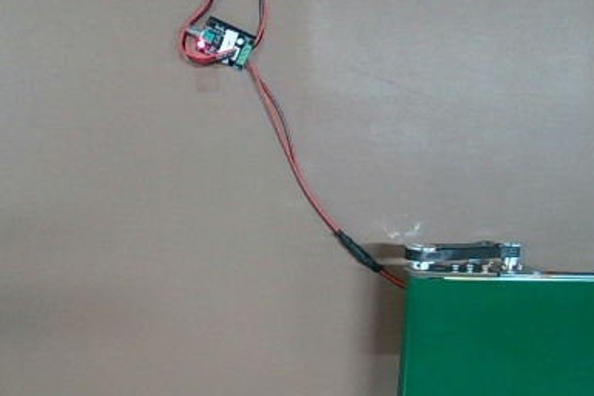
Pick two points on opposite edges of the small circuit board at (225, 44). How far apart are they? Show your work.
Physical span ≈ 5.1 cm
Endpoints: (200, 32), (249, 55)
Apparent span = √((249 − 200)² + (55 − 32)²) = 54 px
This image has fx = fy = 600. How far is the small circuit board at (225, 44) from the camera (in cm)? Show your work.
Distance = focal length × physical span ÷ apparent span = 600 × 5.1 ÷ 54 = 56.7 cm
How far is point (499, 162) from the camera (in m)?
0.603
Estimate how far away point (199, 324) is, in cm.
61.1
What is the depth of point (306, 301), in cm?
61.2
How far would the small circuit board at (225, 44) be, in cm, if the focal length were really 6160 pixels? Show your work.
Distance = focal length × physical span ÷ apparent span = 6160 × 5.1 ÷ 54 = 581.8 cm
